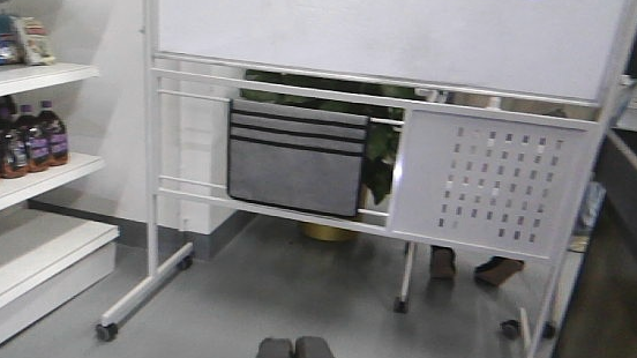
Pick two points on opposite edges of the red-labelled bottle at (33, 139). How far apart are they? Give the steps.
Real span ≈ 20.6 cm
Endpoints: (24, 105), (42, 170)
Span in the image = √((42 − 24)² + (170 − 105)²) = 67 px
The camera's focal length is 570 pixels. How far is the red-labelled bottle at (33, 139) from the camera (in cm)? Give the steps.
Depth = focal length × real span ÷ span in the image = 570 × 20.6 ÷ 67 = 175.3 cm
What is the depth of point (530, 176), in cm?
145.9
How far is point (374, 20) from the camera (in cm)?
142.4
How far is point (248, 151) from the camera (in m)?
1.642
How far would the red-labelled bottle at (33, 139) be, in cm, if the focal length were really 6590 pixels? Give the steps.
Depth = focal length × real span ÷ span in the image = 6590 × 20.6 ÷ 67 = 2026.2 cm
